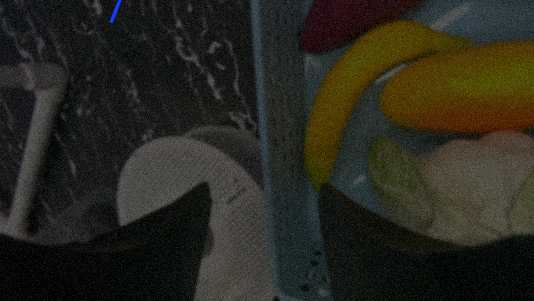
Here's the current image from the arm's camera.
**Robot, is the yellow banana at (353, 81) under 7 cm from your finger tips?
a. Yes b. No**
b

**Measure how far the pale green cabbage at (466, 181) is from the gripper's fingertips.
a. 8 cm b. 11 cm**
b

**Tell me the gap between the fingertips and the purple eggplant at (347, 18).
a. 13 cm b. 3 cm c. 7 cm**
a

